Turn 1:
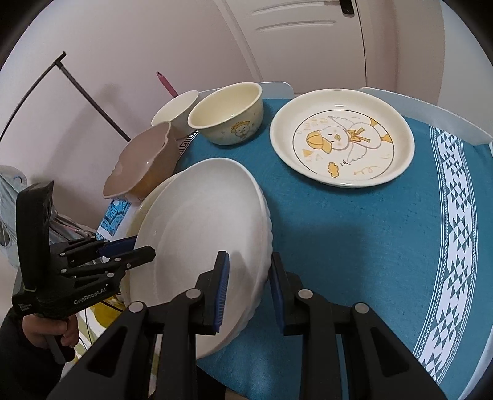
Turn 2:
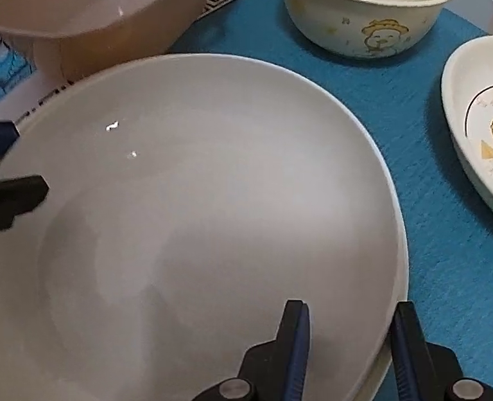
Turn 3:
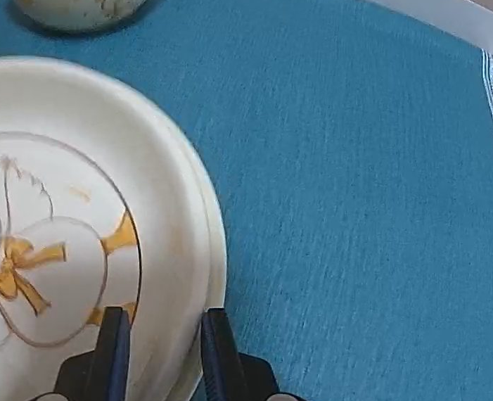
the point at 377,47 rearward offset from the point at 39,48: 45 millimetres
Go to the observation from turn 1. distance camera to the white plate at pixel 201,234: 146 millimetres
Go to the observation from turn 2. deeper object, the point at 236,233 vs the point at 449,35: the point at 449,35
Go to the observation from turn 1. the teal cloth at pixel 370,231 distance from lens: 128 millimetres
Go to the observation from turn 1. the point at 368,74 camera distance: 654 millimetres
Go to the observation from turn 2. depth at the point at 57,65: 177 millimetres
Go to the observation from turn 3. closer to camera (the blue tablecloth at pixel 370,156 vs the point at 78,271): the point at 78,271
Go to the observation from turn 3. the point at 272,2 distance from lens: 247 millimetres
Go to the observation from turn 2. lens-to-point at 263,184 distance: 158 millimetres
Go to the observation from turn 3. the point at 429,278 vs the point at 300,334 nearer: the point at 300,334
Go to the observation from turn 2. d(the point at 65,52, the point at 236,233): 119 millimetres
